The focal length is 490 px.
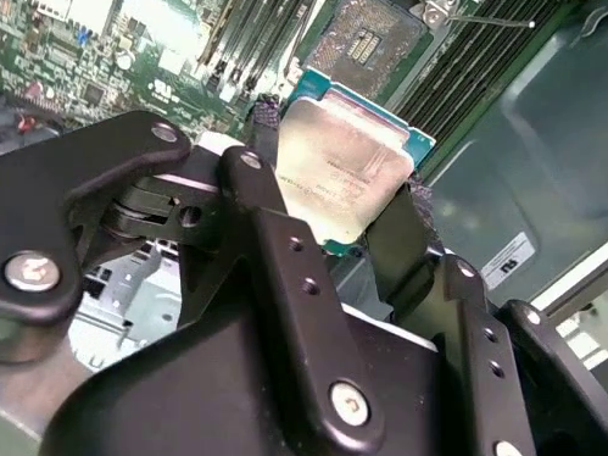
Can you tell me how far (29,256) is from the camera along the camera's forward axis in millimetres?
62

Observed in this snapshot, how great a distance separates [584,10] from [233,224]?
269 mm

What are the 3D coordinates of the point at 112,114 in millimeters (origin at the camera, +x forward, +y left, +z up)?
(312, 126, 75)

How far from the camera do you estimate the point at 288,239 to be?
86 mm

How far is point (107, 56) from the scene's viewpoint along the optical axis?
0.288m

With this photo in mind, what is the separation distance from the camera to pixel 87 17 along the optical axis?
0.876ft

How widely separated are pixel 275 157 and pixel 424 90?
204mm

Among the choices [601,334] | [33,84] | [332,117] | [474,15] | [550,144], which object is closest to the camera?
[332,117]

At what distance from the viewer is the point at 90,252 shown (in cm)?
9.5

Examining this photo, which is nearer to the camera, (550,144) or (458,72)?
(550,144)

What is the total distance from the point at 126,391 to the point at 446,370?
5.7 centimetres

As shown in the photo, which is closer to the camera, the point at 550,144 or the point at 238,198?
the point at 238,198

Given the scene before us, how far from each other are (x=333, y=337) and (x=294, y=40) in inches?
9.57

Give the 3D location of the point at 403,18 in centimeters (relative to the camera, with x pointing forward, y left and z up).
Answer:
(27.0, -5.7, 11.9)

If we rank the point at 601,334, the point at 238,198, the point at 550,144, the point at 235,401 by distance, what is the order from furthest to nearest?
the point at 601,334 → the point at 550,144 → the point at 238,198 → the point at 235,401

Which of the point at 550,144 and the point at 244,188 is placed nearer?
the point at 244,188

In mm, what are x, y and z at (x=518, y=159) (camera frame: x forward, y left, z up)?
(264, -117, 38)

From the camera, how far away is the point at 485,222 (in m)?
0.266

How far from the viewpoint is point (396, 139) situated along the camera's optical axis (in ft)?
0.465

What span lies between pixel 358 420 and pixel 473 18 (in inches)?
10.43

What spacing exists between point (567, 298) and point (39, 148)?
19.5cm

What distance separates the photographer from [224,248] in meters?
0.095

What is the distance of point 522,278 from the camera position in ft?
0.741
